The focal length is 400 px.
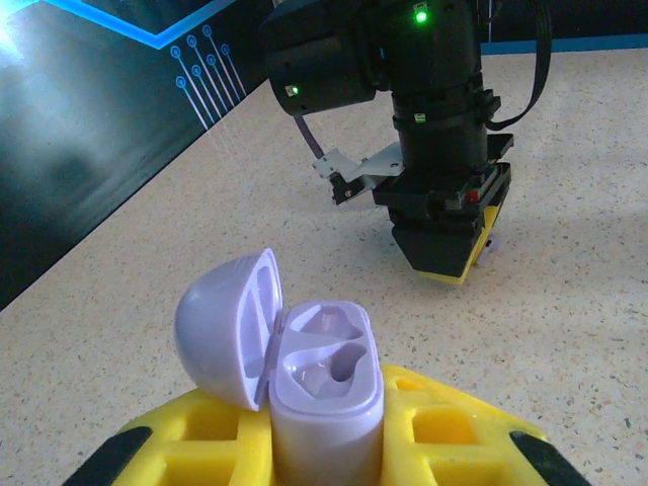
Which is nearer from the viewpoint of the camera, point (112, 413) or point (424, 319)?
point (424, 319)

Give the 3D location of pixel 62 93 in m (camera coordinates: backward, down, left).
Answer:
(-0.488, -0.186, 0.327)

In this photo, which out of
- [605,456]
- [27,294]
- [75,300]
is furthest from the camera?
[27,294]

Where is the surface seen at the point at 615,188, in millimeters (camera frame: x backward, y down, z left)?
(-345, -47, -258)

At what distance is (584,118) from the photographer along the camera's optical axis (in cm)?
42.0

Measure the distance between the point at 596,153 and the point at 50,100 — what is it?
24.30 inches

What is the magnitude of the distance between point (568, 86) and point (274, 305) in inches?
20.67

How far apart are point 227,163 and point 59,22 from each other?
25.5 centimetres

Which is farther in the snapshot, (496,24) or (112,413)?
(496,24)

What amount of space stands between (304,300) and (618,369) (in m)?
0.233

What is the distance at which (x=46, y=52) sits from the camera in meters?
0.466

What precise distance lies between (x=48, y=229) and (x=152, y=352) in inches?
10.65

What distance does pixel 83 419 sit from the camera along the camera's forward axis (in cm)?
33.3

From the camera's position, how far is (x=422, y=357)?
0.289 meters

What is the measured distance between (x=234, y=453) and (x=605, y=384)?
0.890ft

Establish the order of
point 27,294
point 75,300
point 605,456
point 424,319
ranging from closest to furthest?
point 605,456 → point 424,319 → point 75,300 → point 27,294

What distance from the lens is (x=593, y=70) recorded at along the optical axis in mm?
476

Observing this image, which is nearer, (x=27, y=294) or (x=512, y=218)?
(x=512, y=218)

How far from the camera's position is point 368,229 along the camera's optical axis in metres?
0.397

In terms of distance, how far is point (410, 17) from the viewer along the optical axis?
0.213 meters

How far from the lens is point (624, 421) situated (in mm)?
227

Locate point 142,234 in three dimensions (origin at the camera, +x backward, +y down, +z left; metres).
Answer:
(-0.505, -0.010, 0.233)

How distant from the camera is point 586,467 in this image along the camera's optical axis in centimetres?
21.8
